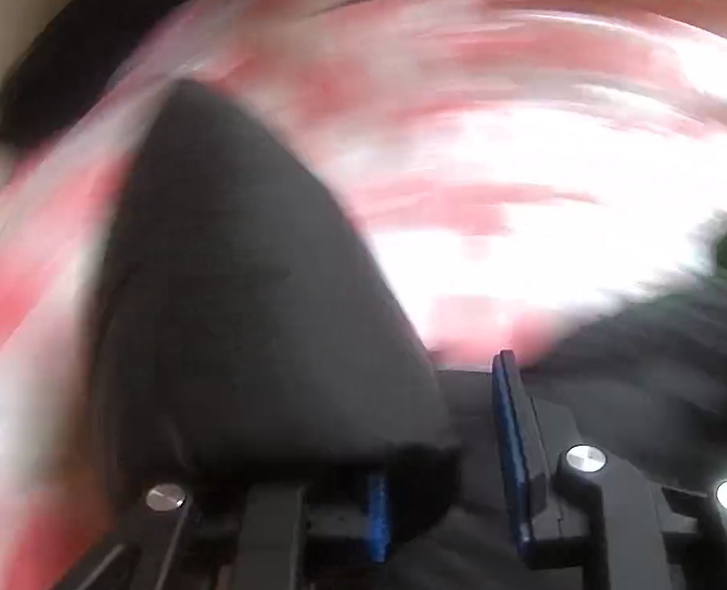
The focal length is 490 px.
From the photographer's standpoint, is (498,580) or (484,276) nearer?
(498,580)

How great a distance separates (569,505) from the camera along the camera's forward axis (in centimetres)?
7.1

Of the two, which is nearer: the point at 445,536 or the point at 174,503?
the point at 174,503

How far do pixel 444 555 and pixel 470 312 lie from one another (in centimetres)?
18.8

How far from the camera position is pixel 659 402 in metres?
0.202

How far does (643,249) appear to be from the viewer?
0.331 metres

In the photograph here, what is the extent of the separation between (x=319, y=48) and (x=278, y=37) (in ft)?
0.162

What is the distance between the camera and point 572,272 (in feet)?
1.093

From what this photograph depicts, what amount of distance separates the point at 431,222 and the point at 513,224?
65mm

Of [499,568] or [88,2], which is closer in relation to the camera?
[499,568]

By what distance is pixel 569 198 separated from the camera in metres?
0.376

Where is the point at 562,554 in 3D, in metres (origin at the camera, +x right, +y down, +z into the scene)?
(0.030, 0.044, 0.067)

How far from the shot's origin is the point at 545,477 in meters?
0.076

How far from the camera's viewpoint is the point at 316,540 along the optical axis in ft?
0.247

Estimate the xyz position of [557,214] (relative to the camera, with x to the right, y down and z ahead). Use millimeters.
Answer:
(155, -64, 368)

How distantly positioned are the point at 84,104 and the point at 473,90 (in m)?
0.380

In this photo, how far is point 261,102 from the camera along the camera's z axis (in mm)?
447
